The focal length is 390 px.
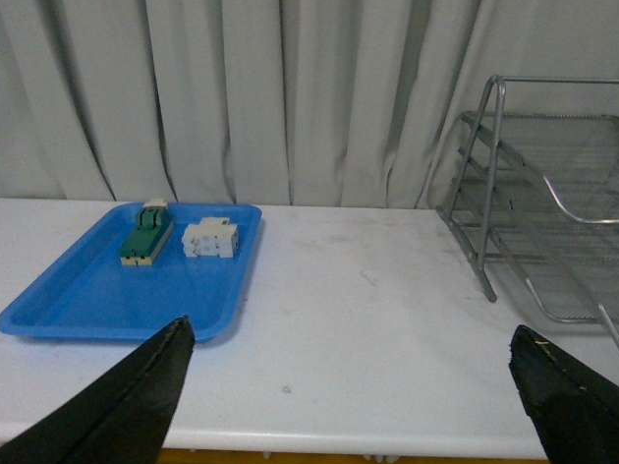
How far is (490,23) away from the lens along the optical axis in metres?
0.578

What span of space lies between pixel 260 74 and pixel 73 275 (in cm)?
40.8

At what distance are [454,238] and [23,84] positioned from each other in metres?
0.771

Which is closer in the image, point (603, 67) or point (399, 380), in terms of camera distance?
point (399, 380)

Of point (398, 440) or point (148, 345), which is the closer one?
point (148, 345)

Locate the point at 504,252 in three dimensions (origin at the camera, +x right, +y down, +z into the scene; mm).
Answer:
(258, 27, 515)

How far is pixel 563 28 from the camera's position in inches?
22.79

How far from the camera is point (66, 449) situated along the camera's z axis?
5.9cm

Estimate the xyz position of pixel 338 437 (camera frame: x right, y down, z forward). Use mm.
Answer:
(27, 189, 354)

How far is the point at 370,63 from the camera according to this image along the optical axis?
1.983 ft

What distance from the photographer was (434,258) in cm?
61.6

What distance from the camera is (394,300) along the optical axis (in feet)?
1.724

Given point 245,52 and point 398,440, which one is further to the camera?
point 245,52

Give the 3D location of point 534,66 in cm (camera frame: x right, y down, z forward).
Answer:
(34.8, -25.6, 60.6)

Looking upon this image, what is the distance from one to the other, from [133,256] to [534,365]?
579 millimetres

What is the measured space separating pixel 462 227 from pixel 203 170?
47.2 cm

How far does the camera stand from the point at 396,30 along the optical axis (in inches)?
22.83

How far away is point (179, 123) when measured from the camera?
666 millimetres

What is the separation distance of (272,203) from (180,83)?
0.259 m

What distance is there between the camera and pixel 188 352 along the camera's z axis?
0.098 meters

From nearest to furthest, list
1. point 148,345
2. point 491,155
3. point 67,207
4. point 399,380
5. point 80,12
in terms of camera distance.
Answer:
point 148,345, point 399,380, point 491,155, point 80,12, point 67,207

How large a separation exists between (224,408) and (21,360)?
0.242 meters

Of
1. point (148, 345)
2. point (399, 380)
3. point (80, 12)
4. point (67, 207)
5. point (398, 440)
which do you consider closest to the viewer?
point (148, 345)
